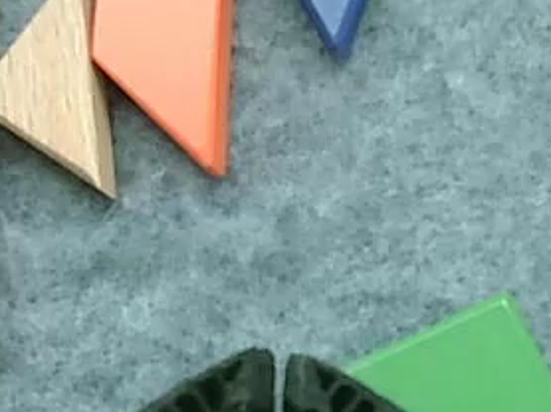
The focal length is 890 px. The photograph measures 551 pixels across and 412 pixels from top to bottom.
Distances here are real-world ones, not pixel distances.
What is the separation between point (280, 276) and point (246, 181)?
0.019 m

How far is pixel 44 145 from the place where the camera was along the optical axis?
166 mm

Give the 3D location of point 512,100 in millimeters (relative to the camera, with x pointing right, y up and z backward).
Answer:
(43, 19, -159)

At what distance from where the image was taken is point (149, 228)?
0.166m

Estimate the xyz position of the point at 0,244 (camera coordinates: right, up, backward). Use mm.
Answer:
(-51, -7, -171)

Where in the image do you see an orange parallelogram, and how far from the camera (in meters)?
(161, 0), 0.170 meters

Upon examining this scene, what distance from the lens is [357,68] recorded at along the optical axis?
6.59 inches

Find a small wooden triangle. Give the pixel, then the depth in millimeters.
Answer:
[54,86], 169 millimeters

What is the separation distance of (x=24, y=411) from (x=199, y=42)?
0.073m

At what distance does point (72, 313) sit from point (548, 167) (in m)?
0.089

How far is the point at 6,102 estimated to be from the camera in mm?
170

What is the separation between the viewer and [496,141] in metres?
0.157

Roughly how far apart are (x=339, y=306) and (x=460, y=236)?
0.024 meters

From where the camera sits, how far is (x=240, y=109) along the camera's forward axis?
169 mm

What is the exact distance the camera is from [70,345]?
0.162 metres

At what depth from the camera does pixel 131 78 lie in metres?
0.166
